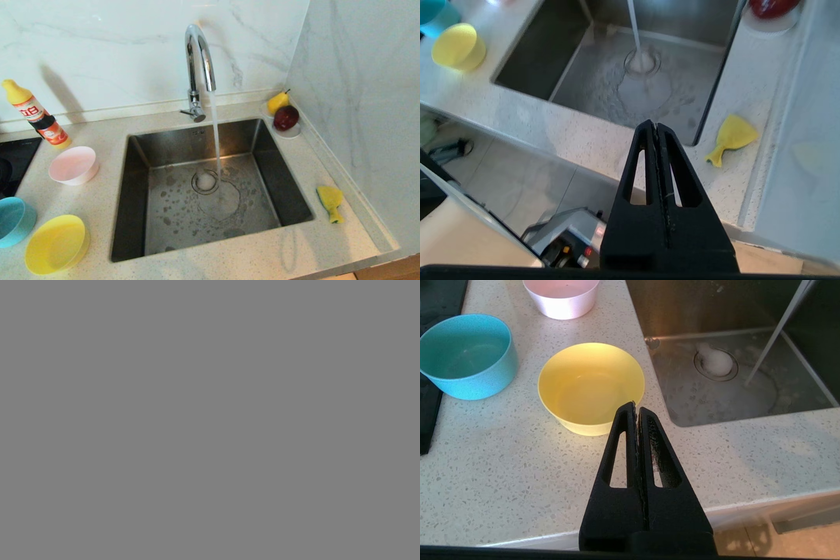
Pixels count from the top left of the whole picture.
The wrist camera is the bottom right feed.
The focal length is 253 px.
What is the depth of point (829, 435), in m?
0.30
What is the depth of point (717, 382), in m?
0.60
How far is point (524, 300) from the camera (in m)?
0.43
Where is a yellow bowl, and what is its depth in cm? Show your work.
Pixel: (590, 387)
Edges: (556, 419), (625, 350)
Size in the image = √((625 − 556)² + (419 − 350)²) = 98 px
Real size ≈ 12.0 cm
Distance = focal length × real size / size in the image = 253 × 12.0 / 98 = 31.0 cm
